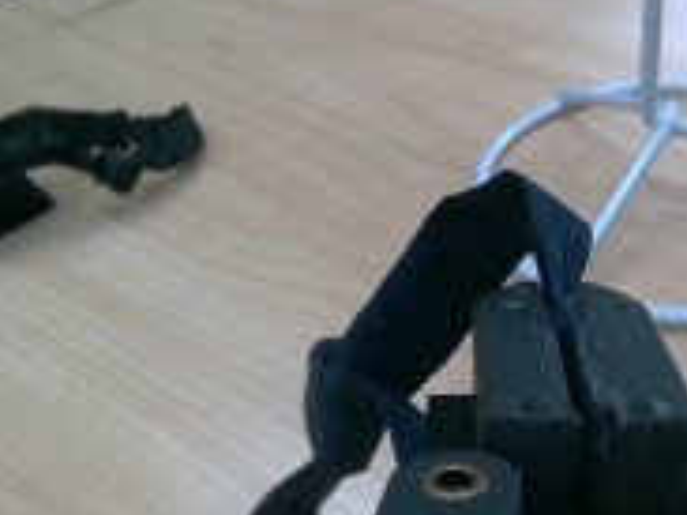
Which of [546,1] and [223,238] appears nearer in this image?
[223,238]

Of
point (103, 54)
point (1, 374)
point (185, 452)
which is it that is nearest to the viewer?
point (185, 452)

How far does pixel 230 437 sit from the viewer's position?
0.734 ft

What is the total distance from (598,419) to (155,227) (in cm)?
24.8

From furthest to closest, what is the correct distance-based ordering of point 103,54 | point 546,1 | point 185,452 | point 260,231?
point 103,54
point 546,1
point 260,231
point 185,452

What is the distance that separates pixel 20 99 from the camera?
15.99 inches

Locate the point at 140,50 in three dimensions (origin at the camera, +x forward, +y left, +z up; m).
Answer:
(0.427, 0.095, 0.100)

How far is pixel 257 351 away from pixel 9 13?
33.1 centimetres

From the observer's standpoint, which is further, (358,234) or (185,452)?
(358,234)

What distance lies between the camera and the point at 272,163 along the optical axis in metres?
0.33

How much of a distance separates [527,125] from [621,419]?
247 mm

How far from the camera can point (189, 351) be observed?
0.830 feet

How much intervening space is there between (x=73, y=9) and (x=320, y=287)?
0.29m

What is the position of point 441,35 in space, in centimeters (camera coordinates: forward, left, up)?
(38.7, -4.7, 10.3)

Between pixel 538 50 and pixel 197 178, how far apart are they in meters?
0.16

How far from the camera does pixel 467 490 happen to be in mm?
70

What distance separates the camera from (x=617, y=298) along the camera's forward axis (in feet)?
0.35

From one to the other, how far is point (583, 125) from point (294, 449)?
172 mm

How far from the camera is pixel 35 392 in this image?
25.2 cm

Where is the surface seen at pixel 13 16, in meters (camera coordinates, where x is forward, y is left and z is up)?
(0.489, 0.175, 0.129)

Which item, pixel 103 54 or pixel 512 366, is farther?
pixel 103 54

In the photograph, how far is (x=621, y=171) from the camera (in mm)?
282

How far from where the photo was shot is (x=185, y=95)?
1.253ft
